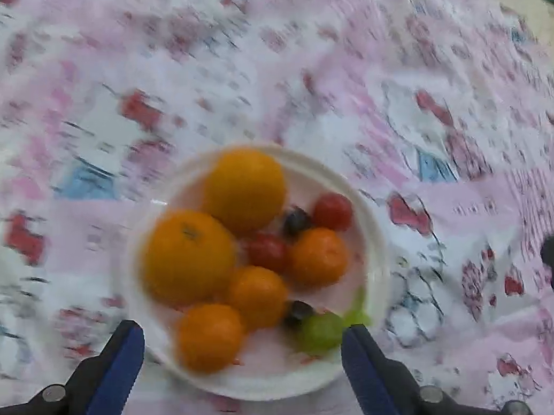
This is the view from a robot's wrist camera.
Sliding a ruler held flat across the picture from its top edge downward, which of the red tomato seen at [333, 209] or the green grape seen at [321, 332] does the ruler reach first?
The red tomato
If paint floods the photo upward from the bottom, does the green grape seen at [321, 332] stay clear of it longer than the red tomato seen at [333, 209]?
No
